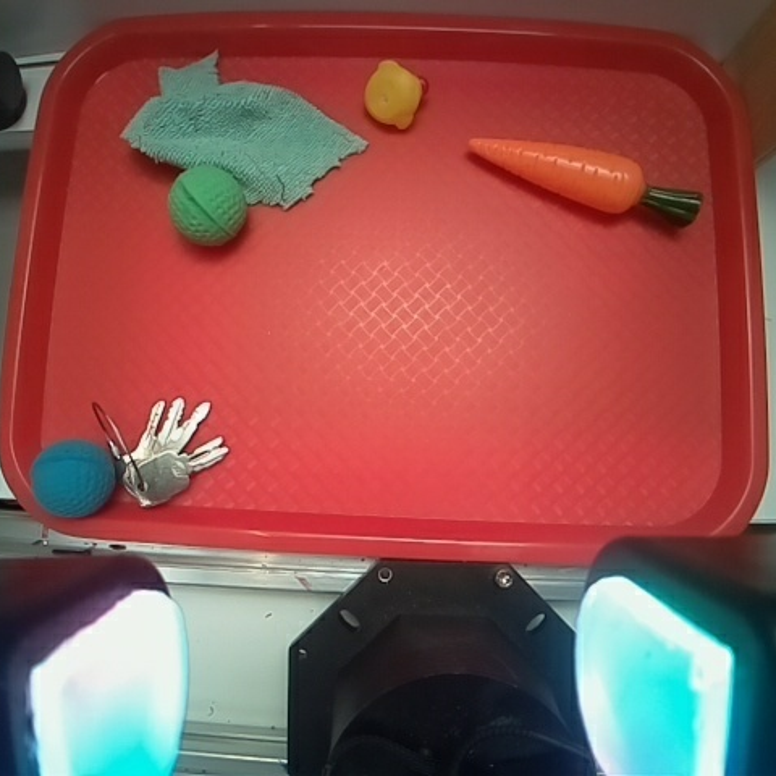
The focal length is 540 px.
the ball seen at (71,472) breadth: 0.041 m
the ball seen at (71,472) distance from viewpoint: 0.259 m
